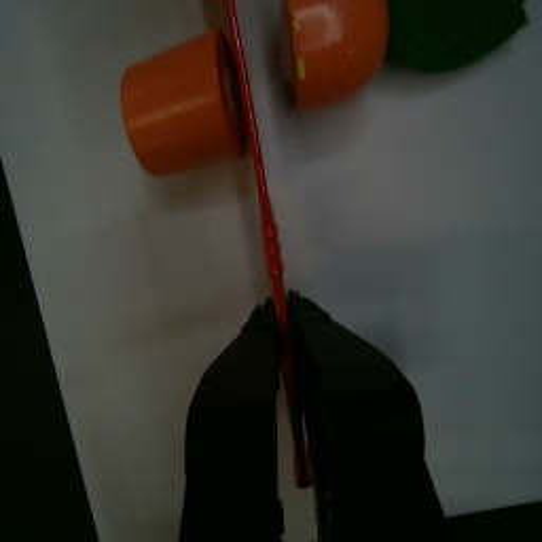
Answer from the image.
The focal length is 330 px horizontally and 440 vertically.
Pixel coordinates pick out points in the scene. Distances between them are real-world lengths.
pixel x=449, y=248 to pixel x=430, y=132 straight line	37 millimetres
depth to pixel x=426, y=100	135 millimetres
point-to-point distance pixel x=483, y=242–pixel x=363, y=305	53 millimetres
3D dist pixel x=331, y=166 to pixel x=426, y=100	43 millimetres
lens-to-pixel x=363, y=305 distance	148 millimetres
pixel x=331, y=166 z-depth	142 millimetres
